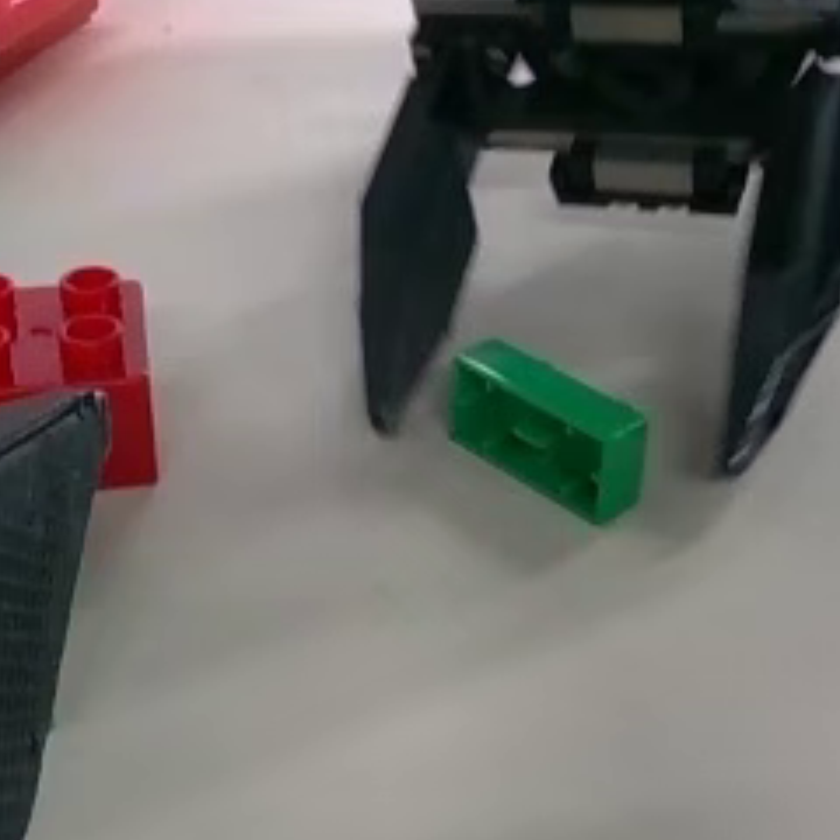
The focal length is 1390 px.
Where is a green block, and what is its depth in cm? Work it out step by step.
Pixel: (572, 442)
Edges: (455, 371), (641, 482)
Apparent span = sqrt((641 - 455)^2 + (482 - 371)^2) = 217 px
True span: about 3.6 cm
Distance from the camera = focal length * true span / apparent span = 1390 * 3.6 / 217 = 23.1 cm
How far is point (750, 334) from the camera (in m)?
0.220
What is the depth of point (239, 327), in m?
0.259
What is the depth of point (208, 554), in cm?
20.6
